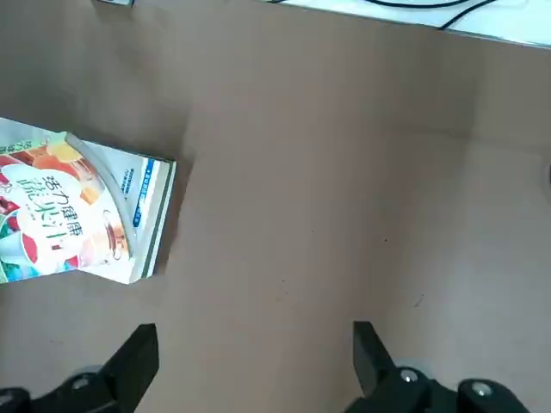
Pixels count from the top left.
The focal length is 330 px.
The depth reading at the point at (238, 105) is 474 mm.
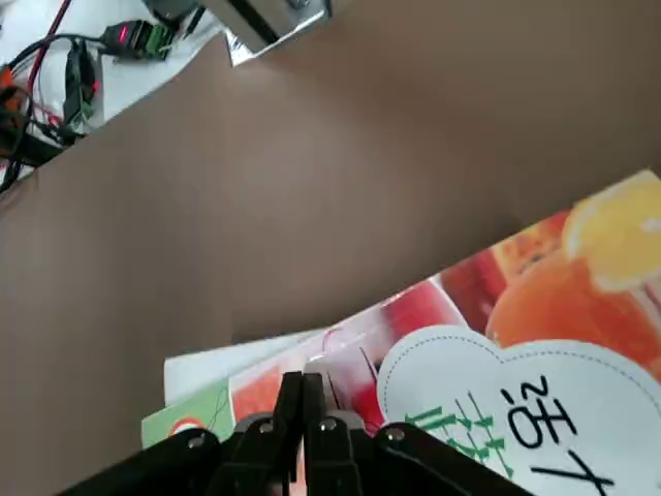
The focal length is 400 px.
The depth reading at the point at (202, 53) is 319 mm.
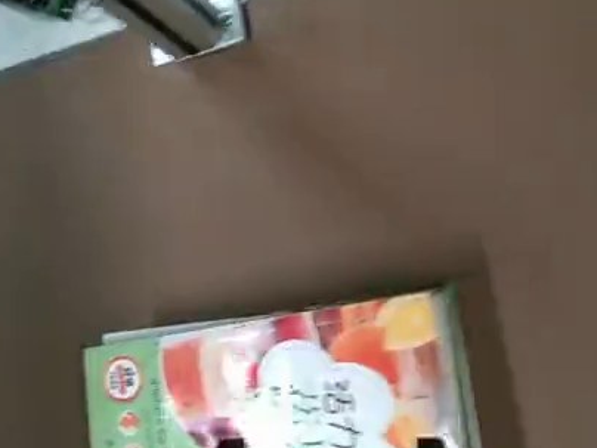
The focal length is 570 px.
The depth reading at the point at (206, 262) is 438 mm.
